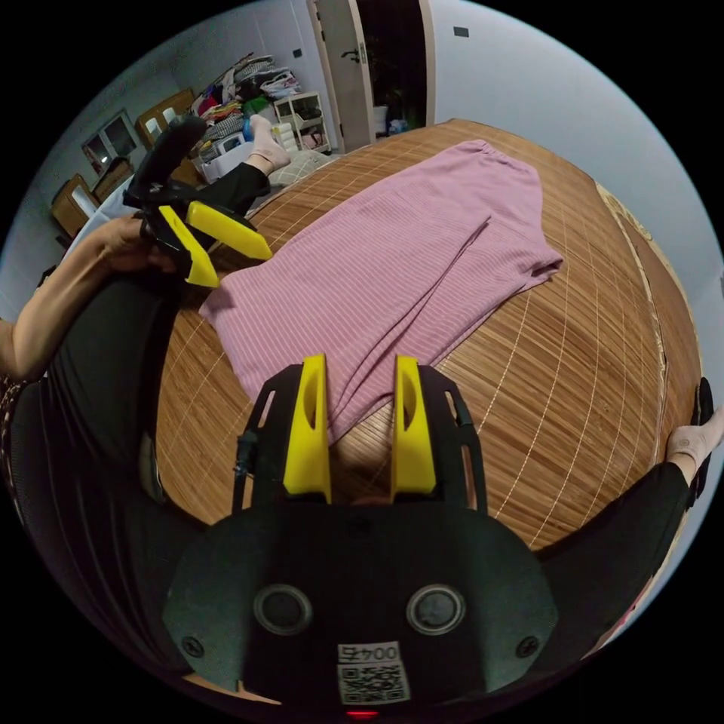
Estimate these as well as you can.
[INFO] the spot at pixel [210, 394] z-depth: 21 centimetres
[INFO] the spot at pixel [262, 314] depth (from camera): 22 centimetres
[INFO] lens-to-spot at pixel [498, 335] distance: 20 centimetres
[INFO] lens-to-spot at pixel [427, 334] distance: 19 centimetres
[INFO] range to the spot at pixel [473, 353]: 20 centimetres
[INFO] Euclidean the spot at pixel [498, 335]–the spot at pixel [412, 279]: 11 centimetres
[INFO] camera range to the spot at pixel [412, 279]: 21 centimetres
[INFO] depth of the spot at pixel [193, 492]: 18 centimetres
